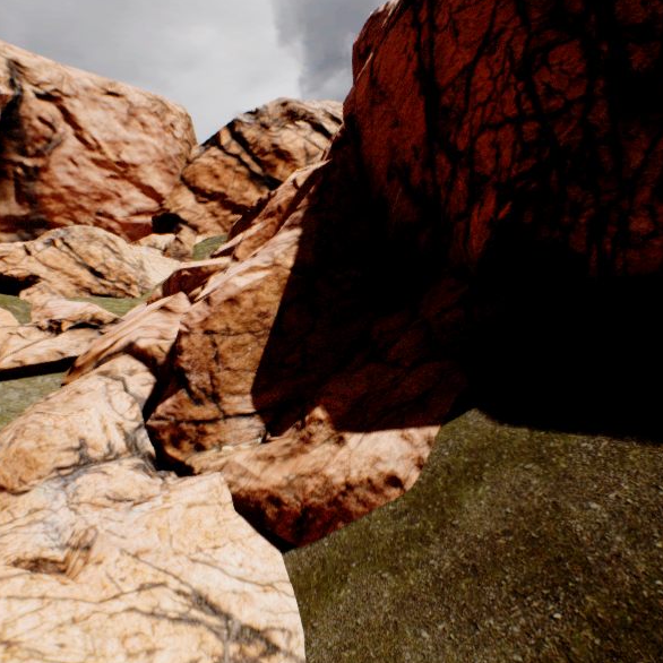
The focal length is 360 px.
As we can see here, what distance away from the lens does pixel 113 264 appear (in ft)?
80.4

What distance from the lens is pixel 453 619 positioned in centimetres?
566

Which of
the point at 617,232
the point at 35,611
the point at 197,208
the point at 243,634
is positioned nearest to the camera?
the point at 35,611

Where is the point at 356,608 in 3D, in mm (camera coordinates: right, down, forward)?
(457, 4981, 6534)

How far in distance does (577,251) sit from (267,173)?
33.0m

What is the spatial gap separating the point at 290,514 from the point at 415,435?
346cm

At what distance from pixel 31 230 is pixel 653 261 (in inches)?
1592

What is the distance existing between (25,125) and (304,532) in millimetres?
39035

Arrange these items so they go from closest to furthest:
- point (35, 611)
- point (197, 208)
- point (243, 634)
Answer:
point (35, 611)
point (243, 634)
point (197, 208)

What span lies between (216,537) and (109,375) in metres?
8.42

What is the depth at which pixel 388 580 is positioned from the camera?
656 cm

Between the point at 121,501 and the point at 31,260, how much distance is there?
2009 centimetres

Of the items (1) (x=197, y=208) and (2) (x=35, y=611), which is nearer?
(2) (x=35, y=611)

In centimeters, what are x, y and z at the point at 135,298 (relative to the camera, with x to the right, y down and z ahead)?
(-1310, -223, 2417)

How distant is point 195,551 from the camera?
7538mm

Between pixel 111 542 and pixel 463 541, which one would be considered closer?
pixel 463 541

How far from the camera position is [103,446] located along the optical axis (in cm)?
1053

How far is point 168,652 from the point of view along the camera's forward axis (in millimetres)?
5362

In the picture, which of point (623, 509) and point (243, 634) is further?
point (243, 634)

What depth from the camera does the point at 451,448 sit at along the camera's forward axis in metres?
7.61

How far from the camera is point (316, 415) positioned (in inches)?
386

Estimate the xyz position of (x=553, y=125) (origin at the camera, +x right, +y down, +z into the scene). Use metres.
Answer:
(5.54, -5.15, 8.99)

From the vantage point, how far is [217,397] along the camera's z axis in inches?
457
